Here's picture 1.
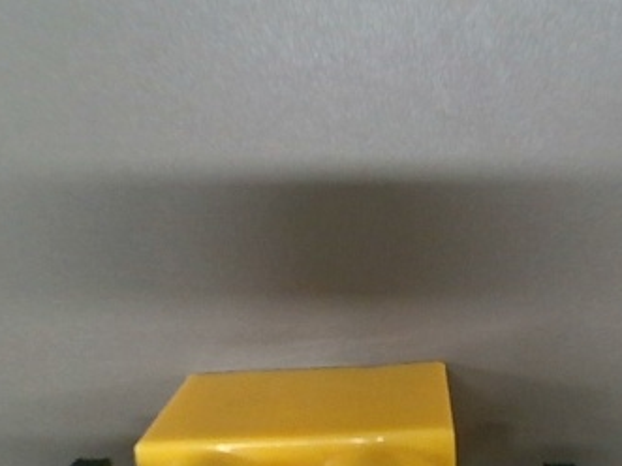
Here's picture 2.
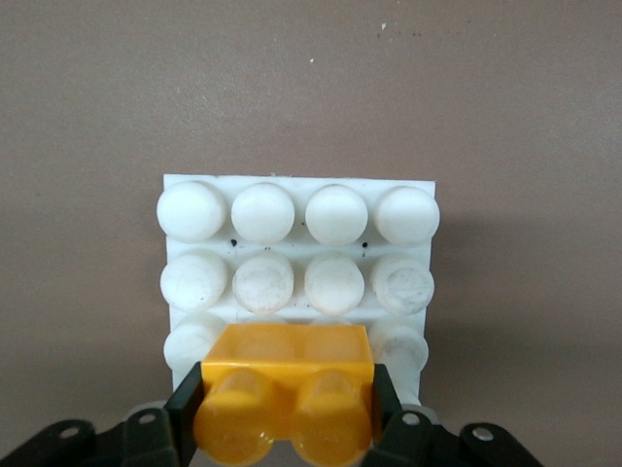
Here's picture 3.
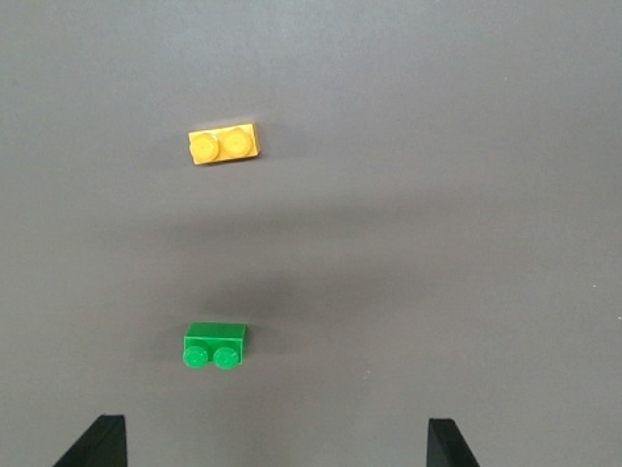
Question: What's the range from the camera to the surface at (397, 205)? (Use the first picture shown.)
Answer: 0.167 metres

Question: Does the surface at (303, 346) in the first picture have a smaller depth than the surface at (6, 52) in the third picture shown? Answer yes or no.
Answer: yes

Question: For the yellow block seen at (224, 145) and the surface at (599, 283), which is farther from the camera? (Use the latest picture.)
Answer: the surface at (599, 283)

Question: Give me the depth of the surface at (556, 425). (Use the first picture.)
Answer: 0.172 metres

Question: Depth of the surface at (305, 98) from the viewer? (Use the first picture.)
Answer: 0.165 metres

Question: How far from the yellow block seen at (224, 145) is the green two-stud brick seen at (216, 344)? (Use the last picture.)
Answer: 0.208 metres

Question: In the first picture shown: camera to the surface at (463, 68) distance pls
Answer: 0.160 metres

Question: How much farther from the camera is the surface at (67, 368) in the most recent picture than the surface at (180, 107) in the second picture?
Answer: 0.410 metres

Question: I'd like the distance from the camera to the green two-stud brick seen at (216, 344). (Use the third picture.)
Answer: 0.537 metres

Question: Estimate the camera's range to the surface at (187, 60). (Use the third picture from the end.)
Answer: 0.166 metres

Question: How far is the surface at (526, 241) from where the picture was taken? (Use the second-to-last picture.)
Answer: 0.188 metres

